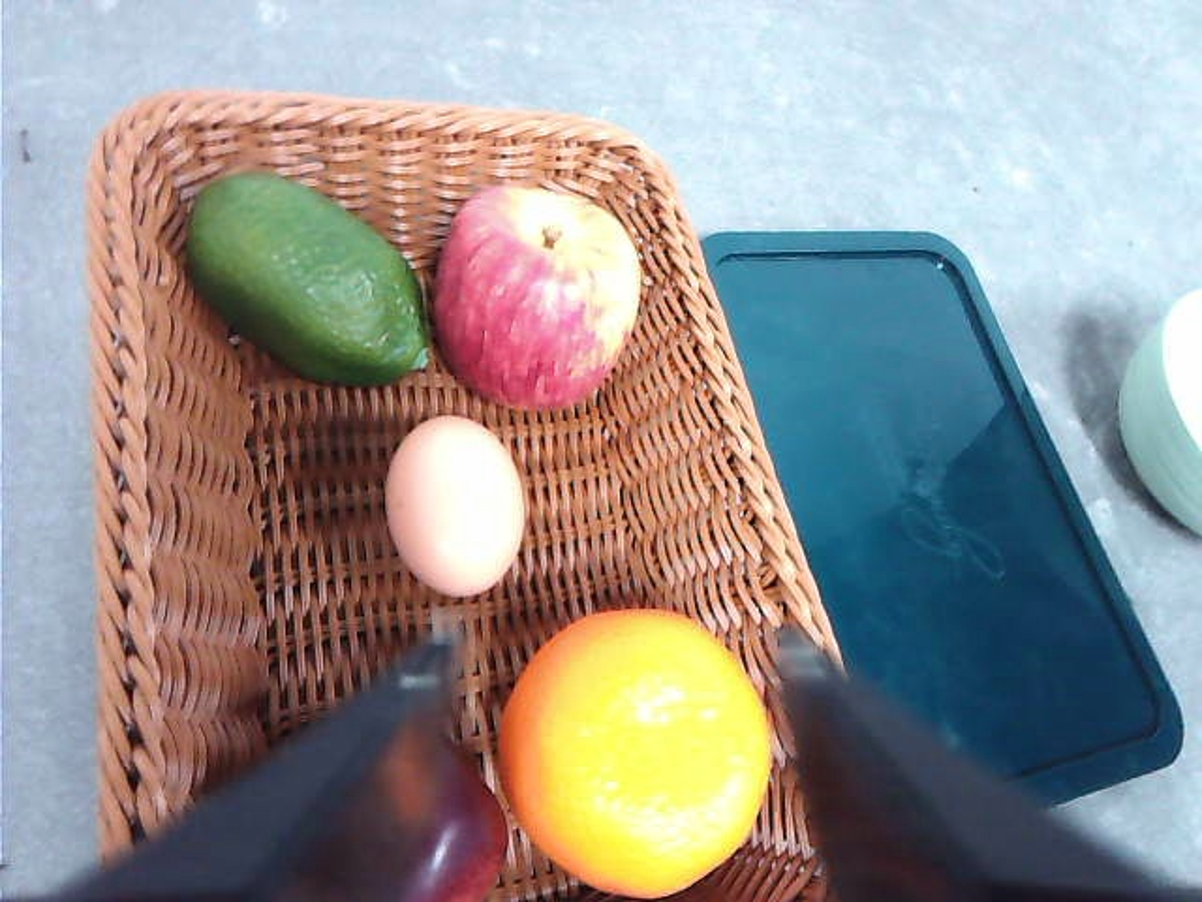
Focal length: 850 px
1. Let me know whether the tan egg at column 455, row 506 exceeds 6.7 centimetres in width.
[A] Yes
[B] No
[B]
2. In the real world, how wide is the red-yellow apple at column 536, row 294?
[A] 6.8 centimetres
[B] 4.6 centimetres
[A]
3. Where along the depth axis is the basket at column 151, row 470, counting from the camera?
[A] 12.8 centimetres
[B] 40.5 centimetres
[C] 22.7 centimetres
[C]
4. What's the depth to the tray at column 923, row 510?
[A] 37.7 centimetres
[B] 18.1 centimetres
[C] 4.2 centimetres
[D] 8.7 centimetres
[A]
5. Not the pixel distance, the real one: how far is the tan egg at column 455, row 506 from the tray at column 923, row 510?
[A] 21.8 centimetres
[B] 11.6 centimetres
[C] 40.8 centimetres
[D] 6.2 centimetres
[A]
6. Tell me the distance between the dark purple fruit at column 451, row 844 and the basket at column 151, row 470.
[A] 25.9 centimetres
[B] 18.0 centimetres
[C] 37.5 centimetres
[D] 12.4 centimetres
[D]
